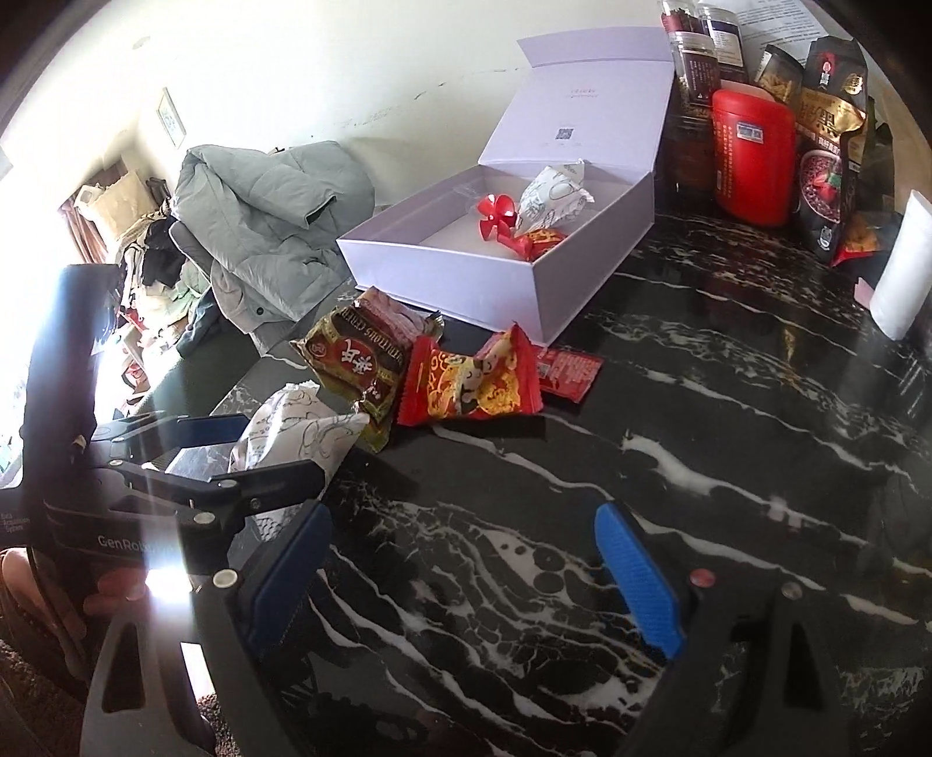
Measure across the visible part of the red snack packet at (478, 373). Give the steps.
Real size: about 7.4 cm
Endpoints: (404, 382), (536, 367)
Size in pixels = sqrt((536 - 404)^2 + (382 - 367)^2) = 133 px
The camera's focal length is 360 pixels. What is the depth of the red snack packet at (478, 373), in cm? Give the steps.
Depth = focal length * real size / size in pixels = 360 * 7.4 / 133 = 20.0 cm
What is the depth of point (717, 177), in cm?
27.1
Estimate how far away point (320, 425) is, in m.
0.165
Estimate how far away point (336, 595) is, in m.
0.150
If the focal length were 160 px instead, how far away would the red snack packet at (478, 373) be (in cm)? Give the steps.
Depth = focal length * real size / size in pixels = 160 * 7.4 / 133 = 8.9 cm
